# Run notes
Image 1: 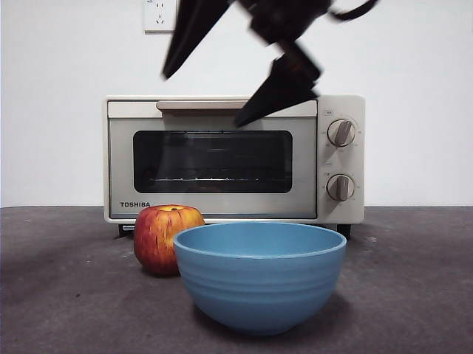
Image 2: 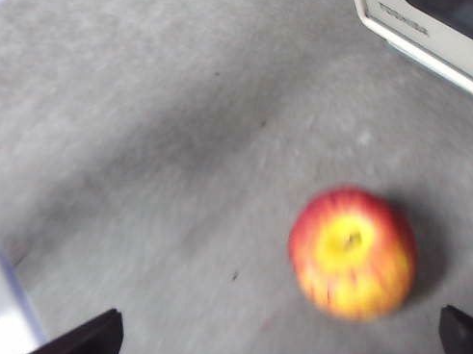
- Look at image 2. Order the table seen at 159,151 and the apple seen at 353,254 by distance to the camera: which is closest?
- the apple
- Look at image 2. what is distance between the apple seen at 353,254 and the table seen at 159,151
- 221 millimetres
